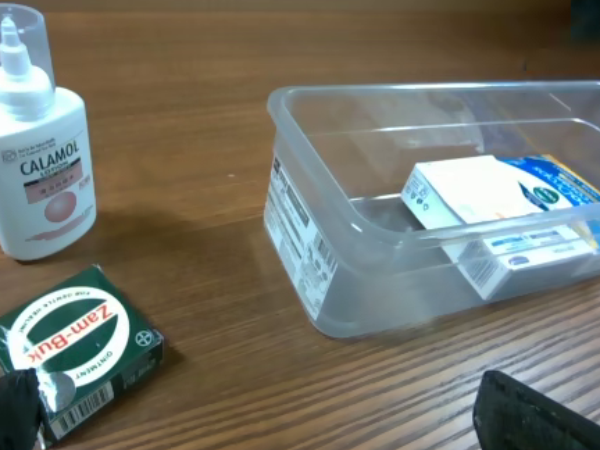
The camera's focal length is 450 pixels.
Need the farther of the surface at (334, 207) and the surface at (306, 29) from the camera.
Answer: the surface at (306, 29)
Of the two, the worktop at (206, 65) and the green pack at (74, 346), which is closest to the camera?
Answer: the green pack
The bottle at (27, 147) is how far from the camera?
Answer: 20.9 cm
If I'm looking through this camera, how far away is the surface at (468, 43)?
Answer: 70.8 cm
